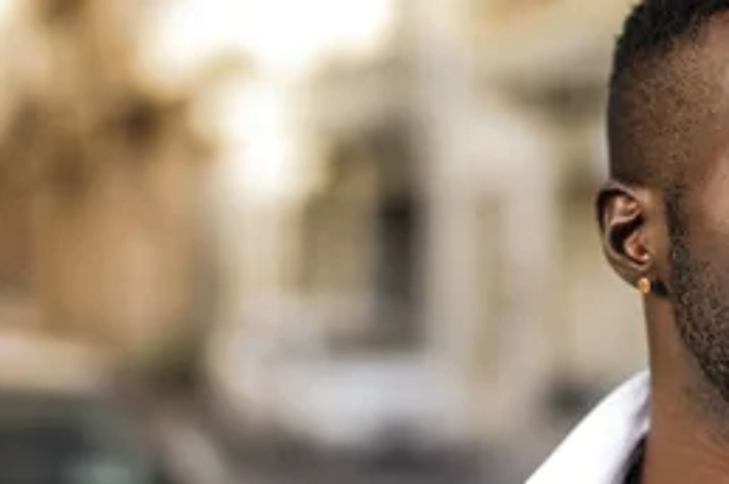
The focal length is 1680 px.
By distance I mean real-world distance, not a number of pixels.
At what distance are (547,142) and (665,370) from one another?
19.0 meters

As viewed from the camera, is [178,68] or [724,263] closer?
[724,263]

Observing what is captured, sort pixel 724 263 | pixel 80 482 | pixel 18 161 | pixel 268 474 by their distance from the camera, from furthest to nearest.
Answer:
pixel 18 161, pixel 268 474, pixel 80 482, pixel 724 263

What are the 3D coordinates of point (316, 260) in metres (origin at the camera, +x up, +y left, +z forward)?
(-0.32, 0.82, 29.19)

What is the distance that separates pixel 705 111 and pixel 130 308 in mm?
37509

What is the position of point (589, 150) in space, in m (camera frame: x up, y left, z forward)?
(1.05, -2.58, 19.19)

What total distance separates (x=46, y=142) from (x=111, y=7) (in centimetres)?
601

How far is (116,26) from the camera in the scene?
42024 millimetres

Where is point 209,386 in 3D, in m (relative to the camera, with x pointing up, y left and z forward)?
(-2.17, 2.31, 25.30)

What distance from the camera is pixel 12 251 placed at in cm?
5299

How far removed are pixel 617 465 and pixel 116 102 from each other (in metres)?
39.9

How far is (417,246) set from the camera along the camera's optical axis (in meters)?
25.4

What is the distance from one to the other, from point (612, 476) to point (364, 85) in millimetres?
24686

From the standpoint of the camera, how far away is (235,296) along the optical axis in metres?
31.5

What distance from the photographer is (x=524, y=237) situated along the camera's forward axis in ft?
69.3

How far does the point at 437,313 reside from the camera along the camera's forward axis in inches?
929

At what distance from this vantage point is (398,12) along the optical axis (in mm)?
26568

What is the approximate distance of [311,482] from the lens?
1723 centimetres

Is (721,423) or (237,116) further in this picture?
(237,116)

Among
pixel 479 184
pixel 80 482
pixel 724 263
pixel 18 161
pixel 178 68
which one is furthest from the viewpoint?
pixel 18 161

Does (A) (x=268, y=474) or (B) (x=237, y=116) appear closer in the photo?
(A) (x=268, y=474)

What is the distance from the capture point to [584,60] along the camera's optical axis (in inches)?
723

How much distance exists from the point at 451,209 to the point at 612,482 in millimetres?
21693
